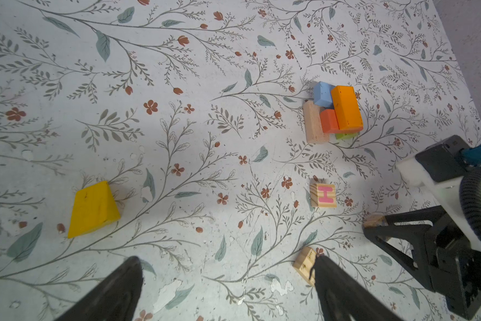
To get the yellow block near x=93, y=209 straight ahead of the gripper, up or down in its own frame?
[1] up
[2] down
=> 2
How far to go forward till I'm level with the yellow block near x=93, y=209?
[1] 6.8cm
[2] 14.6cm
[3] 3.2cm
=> 1
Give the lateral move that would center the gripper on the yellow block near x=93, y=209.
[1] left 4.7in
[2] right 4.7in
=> 1
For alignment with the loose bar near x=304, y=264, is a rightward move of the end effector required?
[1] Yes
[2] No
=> 1
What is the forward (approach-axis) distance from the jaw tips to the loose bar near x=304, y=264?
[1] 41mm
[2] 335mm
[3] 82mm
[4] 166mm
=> 3
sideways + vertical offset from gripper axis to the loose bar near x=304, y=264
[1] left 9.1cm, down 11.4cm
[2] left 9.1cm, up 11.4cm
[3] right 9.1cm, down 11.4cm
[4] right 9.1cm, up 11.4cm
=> 3
